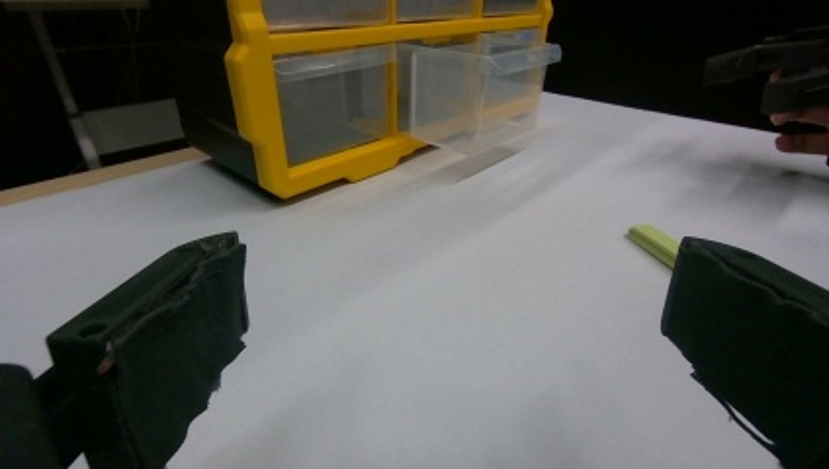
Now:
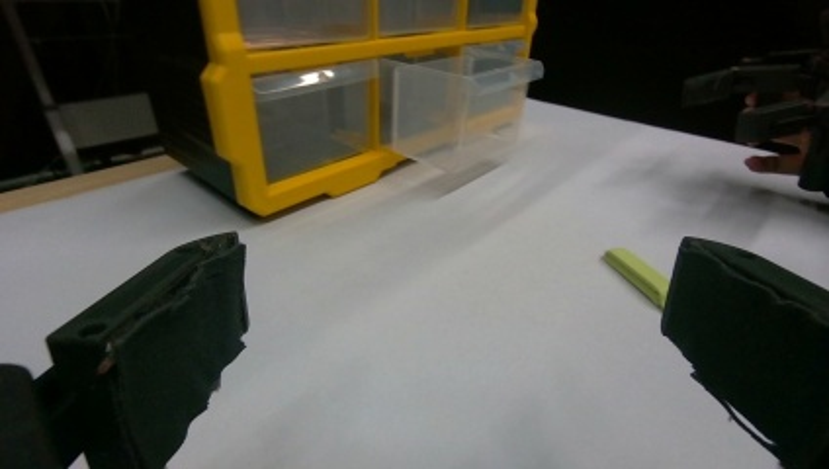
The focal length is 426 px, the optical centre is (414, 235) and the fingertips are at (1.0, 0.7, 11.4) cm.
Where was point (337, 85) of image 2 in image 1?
[356, 68]
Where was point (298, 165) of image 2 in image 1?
[318, 150]
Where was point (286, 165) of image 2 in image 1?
[306, 150]
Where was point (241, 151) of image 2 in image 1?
[263, 132]
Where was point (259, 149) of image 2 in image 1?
[280, 130]
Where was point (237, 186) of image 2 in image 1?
[259, 168]
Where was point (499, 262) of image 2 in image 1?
[519, 242]
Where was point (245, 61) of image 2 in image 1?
[267, 42]
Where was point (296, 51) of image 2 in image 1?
[316, 34]
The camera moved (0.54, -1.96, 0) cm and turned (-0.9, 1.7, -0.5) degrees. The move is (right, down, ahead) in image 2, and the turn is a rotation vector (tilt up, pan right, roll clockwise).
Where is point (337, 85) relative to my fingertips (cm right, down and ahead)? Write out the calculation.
In image 1: (356, 68)
Lens distortion: small
With the camera's turn undone = (356, 68) rotated by (0.9, -1.7, 0.5) degrees = (344, 59)
Parallax in y = 59 − 85 = -26 px
Pixels from centre = 59 − 235 = -176 px
Depth = (focal length × move down − pixels from centre × move ahead) ÷ parallax = (426 × (-1.96) − (-176) × 0) ÷ (-26) = (-834.96 − 0) ÷ (-26) = -834.96 ÷ (-26) = 32.1 cm
Right of the camera = (x − centre x) × depth ÷ focal length = (337 − 414) × 32.1 ÷ 426 = -5.8 cm
Down from the camera = (y − centre y) × depth ÷ focal length = (85 − 235) × 32.1 ÷ 426 = -11.3 cm
Offset = (right, down, depth) − fingertips = (-5.8, -11.3, 32.1) − (1.0, 0.7, 11.4) = (-6.8, -12.0, 20.7) cm
Between the fingers? no
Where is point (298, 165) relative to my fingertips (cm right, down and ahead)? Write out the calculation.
In image 1: (318, 150)
Lens distortion: small
With the camera's turn undone = (318, 150) rotated by (0.9, -1.7, 0.5) degrees = (305, 141)
Parallax in y = 141 − 165 = -24 px
Pixels from centre = 141 − 235 = -94 px
Depth = (focal length × move down − pixels from centre × move ahead) ÷ parallax = (426 × (-1.96) − (-94) × 0) ÷ (-24) = (-834.96 − 0) ÷ (-24) = -834.96 ÷ (-24) = 34.8 cm
Right of the camera = (x − centre x) × depth ÷ focal length = (298 − 414) × 34.8 ÷ 426 = -9.5 cm
Down from the camera = (y − centre y) × depth ÷ focal length = (165 − 235) × 34.8 ÷ 426 = -5.7 cm
Offset = (right, down, depth) − fingertips = (-9.5, -5.7, 34.8) − (1.0, 0.7, 11.4) = (-10.5, -6.4, 23.4) cm
Between the fingers? no
